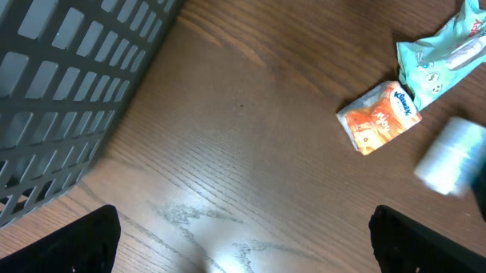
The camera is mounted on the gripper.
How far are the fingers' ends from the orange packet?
Estimated at 23.3 centimetres.
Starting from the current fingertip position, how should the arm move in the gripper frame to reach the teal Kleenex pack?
Approximately 20.2 centimetres to the right, 2.0 centimetres up and 19.9 centimetres forward.
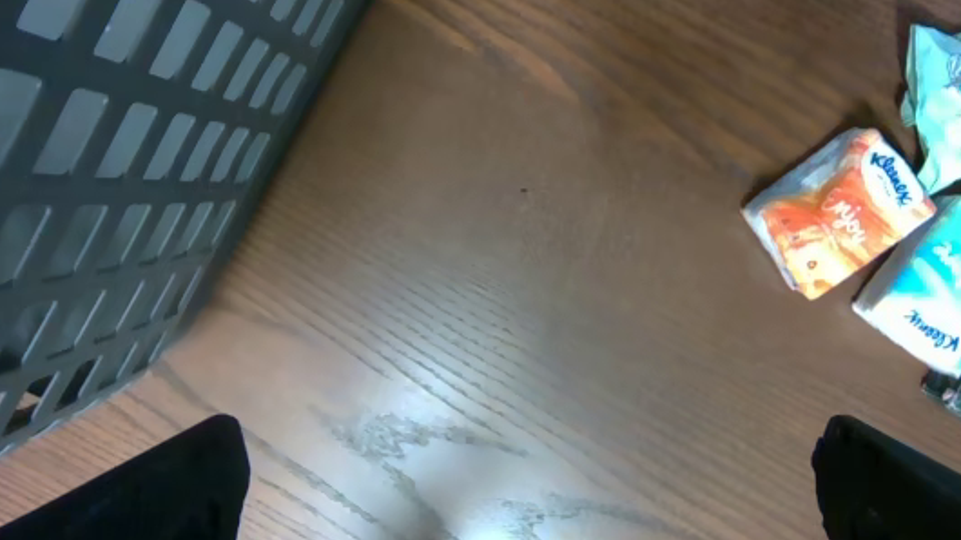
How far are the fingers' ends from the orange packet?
Estimated at 23.6 centimetres.
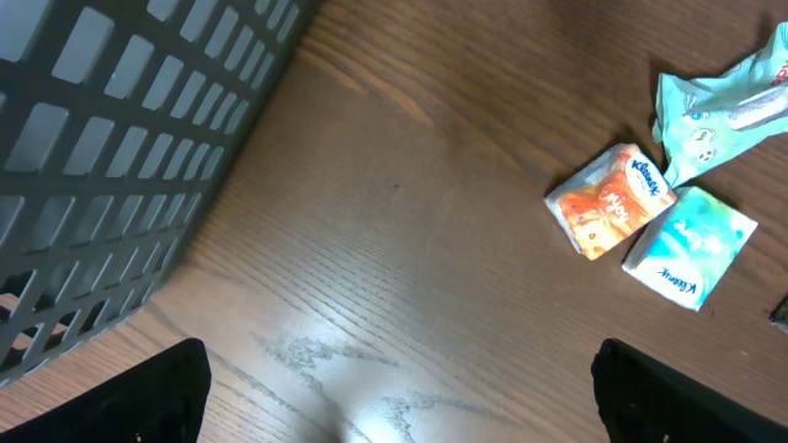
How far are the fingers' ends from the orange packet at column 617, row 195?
Estimated at 23.8 centimetres.
